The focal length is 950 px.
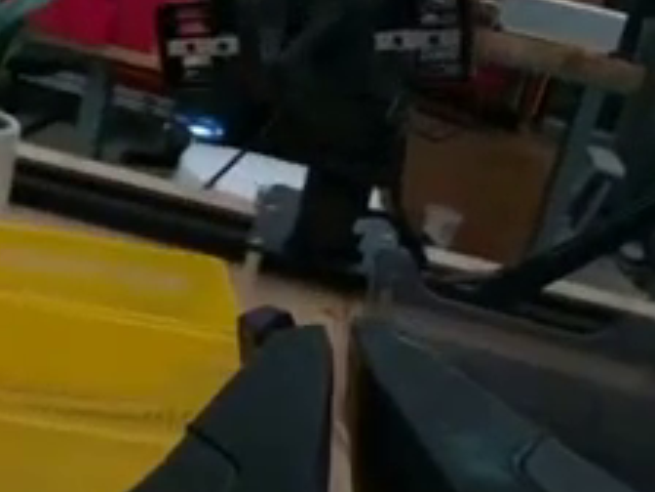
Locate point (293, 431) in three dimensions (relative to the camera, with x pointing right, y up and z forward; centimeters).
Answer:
(-0.3, -1.5, 7.6)

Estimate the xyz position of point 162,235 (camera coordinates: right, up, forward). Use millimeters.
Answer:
(-143, 9, 805)

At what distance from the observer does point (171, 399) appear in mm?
495

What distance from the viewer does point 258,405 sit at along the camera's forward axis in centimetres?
8.1

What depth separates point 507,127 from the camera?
8.303 ft

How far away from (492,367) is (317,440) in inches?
16.32

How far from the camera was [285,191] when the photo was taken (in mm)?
806

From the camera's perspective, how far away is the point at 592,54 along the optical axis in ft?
7.29

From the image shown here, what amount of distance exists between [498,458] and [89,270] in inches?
19.07

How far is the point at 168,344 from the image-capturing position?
489mm

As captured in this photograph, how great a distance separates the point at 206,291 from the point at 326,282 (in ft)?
0.77

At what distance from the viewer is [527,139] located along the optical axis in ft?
8.12

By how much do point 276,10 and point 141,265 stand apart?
168mm

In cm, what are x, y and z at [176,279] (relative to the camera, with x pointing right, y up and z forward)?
(-8.8, -1.9, 54.3)

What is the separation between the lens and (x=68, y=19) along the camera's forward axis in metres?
2.19

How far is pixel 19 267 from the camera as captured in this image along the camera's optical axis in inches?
20.61
